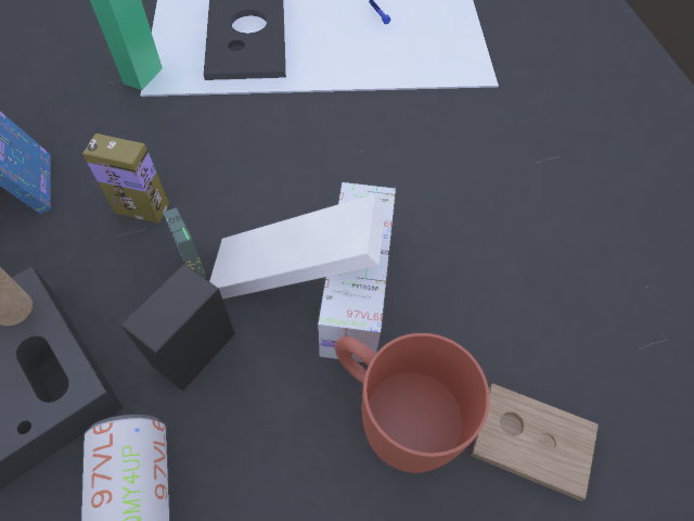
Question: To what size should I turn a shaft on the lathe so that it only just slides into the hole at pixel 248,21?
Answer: 4.3 cm.

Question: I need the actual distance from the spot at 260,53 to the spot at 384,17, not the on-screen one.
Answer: 15.8 cm.

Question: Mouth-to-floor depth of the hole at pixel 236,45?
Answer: 0.7 cm.

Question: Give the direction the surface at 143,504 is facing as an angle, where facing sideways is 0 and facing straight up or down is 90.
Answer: 50 degrees.

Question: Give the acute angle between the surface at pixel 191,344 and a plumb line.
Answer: 0 degrees.

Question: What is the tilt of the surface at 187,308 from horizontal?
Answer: 1 degree.

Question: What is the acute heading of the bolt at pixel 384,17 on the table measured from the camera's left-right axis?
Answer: 63 degrees.

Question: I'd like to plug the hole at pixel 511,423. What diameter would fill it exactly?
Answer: 1.8 cm.

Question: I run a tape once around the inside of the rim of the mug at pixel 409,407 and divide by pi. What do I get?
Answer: 7.9 cm.

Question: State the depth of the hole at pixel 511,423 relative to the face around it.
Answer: 0.7 cm.

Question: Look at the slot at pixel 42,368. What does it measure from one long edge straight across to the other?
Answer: 2.3 cm.

